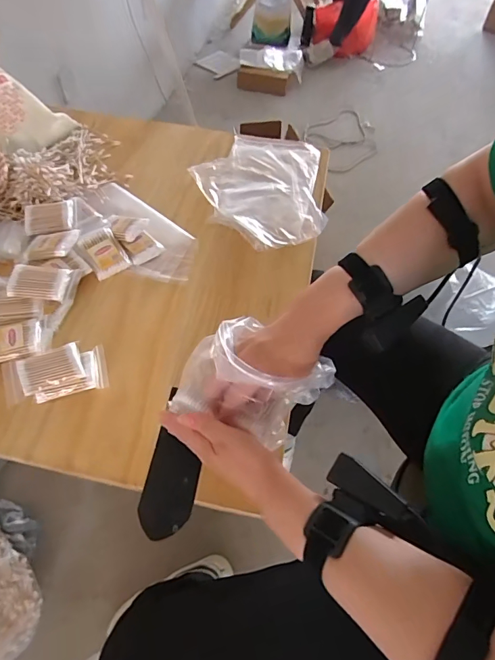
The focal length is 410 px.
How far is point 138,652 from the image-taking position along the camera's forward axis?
1.531 feet

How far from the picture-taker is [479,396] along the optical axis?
13.90 inches

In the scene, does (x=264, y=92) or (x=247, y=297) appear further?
(x=264, y=92)

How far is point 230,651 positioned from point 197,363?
0.32 meters

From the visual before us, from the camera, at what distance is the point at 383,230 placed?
424 mm

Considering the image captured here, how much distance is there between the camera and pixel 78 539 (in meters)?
0.91

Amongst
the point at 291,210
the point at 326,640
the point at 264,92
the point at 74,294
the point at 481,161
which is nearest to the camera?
the point at 481,161

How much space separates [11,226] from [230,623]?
682mm

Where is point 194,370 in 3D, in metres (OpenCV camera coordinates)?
(-0.064, 0.049, 0.498)

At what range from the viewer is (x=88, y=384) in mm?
546

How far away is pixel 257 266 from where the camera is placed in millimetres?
691

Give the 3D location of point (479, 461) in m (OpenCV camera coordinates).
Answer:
(0.167, 0.095, 0.299)

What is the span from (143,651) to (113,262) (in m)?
0.52

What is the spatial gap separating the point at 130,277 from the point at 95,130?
46.6cm

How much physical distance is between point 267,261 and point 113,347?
28.5 cm

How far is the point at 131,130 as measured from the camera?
0.93 metres

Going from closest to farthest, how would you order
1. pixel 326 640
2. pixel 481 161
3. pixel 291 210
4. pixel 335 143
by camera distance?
pixel 481 161 < pixel 326 640 < pixel 291 210 < pixel 335 143

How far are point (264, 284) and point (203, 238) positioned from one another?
0.14m

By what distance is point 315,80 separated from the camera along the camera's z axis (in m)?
2.13

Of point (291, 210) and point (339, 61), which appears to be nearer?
point (291, 210)

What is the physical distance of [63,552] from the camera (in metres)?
0.89

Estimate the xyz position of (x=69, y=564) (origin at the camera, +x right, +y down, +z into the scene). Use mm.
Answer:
(-378, 499, 883)

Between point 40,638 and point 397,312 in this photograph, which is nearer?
point 397,312
